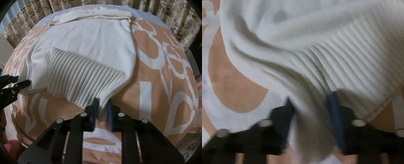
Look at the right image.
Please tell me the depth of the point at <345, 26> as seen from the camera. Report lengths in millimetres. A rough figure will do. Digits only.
133

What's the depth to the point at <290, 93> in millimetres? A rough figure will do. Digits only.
120

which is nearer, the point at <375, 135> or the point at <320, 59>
point at <375, 135>

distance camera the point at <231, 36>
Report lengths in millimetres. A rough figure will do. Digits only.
144

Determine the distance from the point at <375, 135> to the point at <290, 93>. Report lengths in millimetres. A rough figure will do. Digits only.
75

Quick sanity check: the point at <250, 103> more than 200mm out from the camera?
No

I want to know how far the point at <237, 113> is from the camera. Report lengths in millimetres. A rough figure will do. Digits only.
129

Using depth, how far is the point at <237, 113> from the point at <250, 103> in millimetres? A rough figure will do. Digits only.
17

